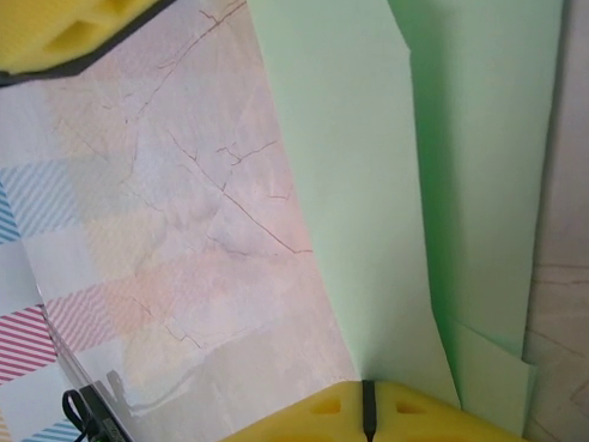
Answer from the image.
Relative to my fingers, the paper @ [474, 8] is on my right.
